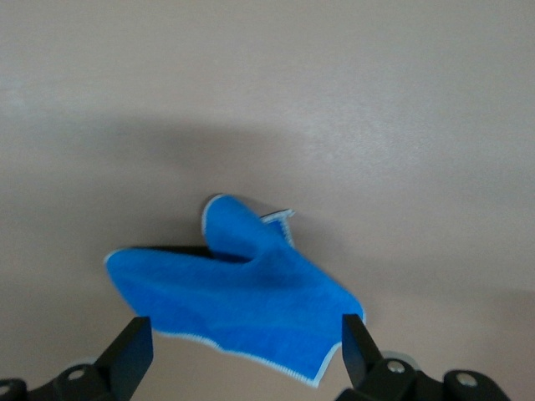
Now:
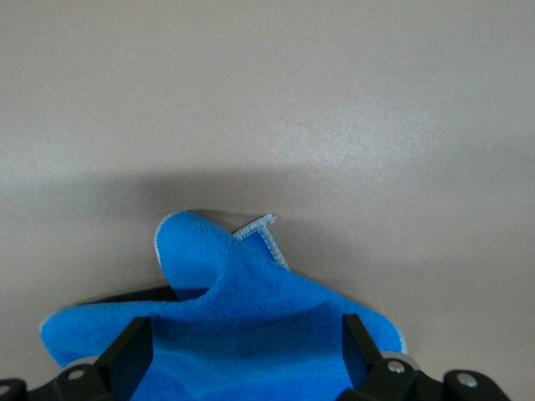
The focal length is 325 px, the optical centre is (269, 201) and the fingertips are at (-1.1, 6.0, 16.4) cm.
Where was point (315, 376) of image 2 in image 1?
[297, 329]
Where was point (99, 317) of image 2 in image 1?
[161, 260]
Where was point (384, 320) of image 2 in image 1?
[355, 300]
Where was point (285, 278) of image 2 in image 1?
[299, 260]
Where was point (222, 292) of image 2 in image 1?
[260, 263]
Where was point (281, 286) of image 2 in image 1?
[296, 265]
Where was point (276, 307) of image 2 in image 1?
[290, 277]
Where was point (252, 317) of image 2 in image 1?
[274, 281]
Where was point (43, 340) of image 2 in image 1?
[108, 269]
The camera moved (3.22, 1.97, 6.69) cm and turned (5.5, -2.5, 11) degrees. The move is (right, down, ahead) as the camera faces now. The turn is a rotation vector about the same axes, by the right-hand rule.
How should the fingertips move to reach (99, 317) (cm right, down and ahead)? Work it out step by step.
In image 1: (161, 260)
Lens distortion: small
Without the rotation = (161, 260) rotated by (-5.5, 2.5, -11) degrees = (190, 310)
Parallax in x = 190 − 99 = 91 px
Pixels from centre = 190 − 269 = -79 px
Depth = (focal length × move right − pixels from centre × move ahead) ÷ parallax = (325 × 3.22 − (-79) × 6.69) ÷ 91 = (1046.5 − (-528.51)) ÷ 91 = 1575.01 ÷ 91 = 17.3 cm
Right of the camera ≈ -9.2 cm
Down from the camera ≈ 6.3 cm
Offset = (right, down, depth) − fingertips = (-9.2, 6.3, 17.3) − (-1.1, 6.0, 16.4) = (-8.1, 0.3, 0.9) cm
If I closed now, would that point be between the fingertips? no
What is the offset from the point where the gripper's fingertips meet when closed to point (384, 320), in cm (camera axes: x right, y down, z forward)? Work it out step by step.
In image 1: (355, 300)
Lens distortion: small
Without the rotation = (355, 300) rotated by (-5.5, 2.5, -11) degrees = (395, 316)
Parallax in x = 395 − 384 = 11 px
Pixels from centre = 395 − 269 = 126 px
Depth = (focal length × move right − pixels from centre × move ahead) ÷ parallax = (325 × 3.22 − 126 × 6.69) ÷ 11 = (1046.5 − 842.94) ÷ 11 = 203.56 ÷ 11 = 18.5 cm
Right of the camera = (x − centre x) × depth ÷ focal length = (384 − 269) × 18.5 ÷ 325 = 6.5 cm
Down from the camera = (y − centre y) × depth ÷ focal length = (320 − 201) × 18.5 ÷ 325 = 6.8 cm
Offset = (right, down, depth) − fingertips = (6.5, 6.8, 18.5) − (-1.1, 6.0, 16.4) = (7.6, 0.8, 2.1) cm
If I closed now, would that point be between the fingertips? no
